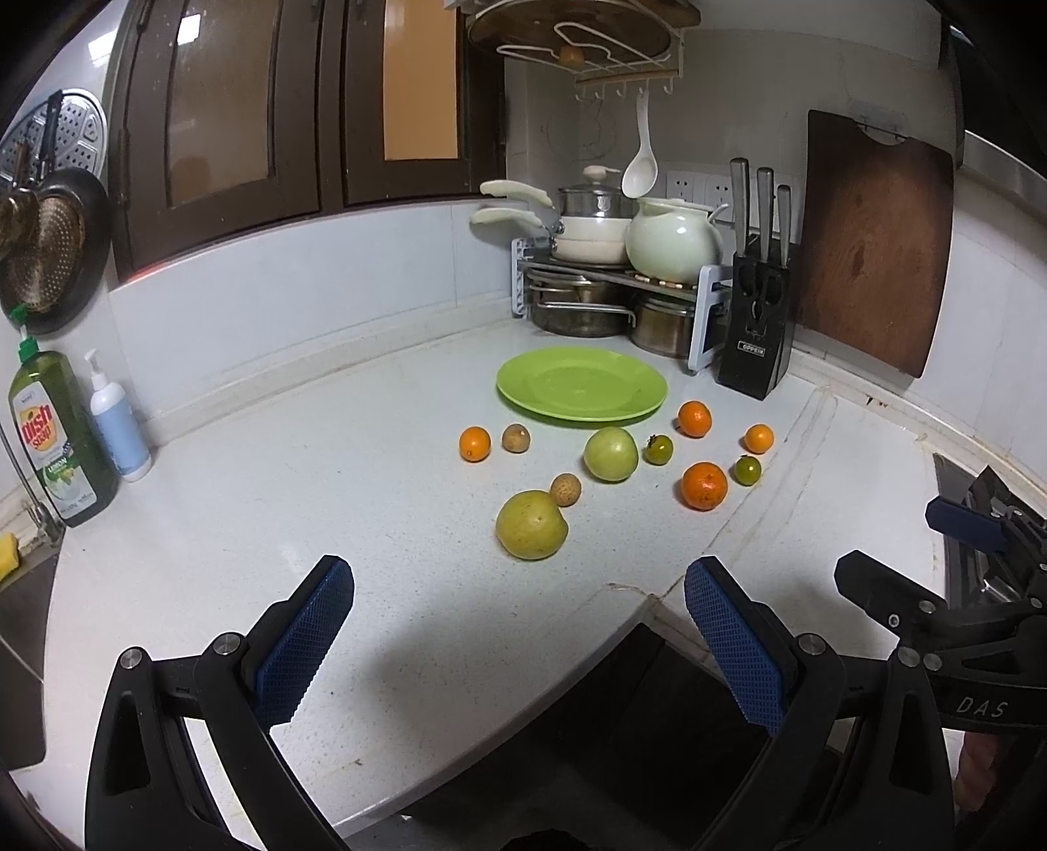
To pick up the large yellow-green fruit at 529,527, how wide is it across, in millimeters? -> 47mm
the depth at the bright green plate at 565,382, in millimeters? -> 534mm
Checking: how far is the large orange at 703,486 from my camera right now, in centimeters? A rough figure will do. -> 31cm
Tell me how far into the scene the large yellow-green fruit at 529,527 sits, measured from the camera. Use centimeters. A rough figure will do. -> 27cm
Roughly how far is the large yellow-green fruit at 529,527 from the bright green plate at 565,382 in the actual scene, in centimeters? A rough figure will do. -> 30cm
